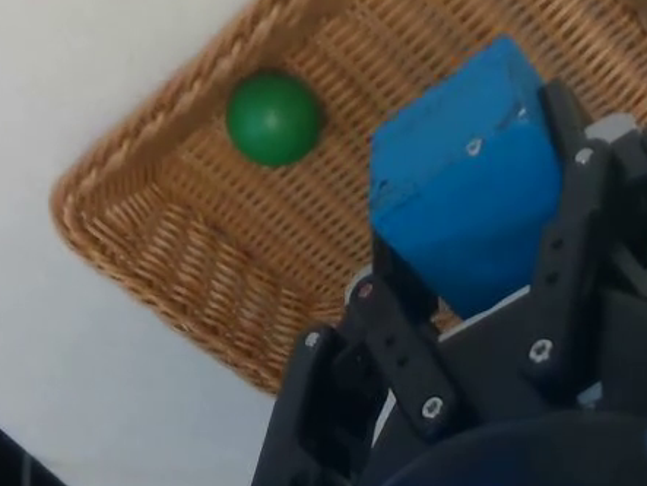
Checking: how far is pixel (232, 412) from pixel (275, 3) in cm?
roughly 33.6 cm

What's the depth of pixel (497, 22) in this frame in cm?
roughly 39.1 cm

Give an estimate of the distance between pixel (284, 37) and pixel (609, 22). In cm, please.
roughly 13.9 cm

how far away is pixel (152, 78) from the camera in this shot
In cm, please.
roughly 45.3 cm

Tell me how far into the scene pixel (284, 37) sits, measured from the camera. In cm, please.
roughly 38.5 cm

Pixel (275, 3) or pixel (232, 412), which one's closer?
pixel (275, 3)

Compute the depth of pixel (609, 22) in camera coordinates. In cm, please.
roughly 38.3 cm

